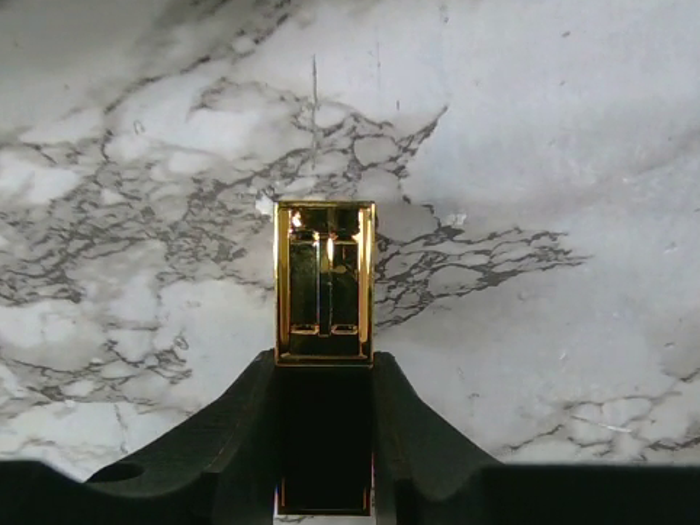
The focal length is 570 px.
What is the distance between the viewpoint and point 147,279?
0.577ft

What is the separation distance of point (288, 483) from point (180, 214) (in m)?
0.09

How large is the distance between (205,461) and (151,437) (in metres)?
0.12

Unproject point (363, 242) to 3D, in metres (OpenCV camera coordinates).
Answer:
(0.003, -0.005, 0.130)

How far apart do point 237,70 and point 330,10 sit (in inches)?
1.24

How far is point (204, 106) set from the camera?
17.0 centimetres

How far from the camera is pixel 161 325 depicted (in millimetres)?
177

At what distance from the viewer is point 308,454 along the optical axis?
0.421 ft

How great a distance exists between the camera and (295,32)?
0.17m

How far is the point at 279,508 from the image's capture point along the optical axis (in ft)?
0.42

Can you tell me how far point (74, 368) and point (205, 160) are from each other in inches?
3.12

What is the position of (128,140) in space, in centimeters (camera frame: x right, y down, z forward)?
(-6.7, -3.7, 17.3)

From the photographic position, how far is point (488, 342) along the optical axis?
16.7 centimetres

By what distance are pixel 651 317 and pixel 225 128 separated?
0.444 ft

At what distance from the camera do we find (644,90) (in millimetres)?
157

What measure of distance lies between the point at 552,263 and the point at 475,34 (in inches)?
2.67

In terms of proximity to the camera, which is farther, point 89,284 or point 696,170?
point 89,284

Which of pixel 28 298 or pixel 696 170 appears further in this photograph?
pixel 28 298

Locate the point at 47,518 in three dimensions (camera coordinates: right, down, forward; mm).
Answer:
(-21, 18, 39)

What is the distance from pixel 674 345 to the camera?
0.16m
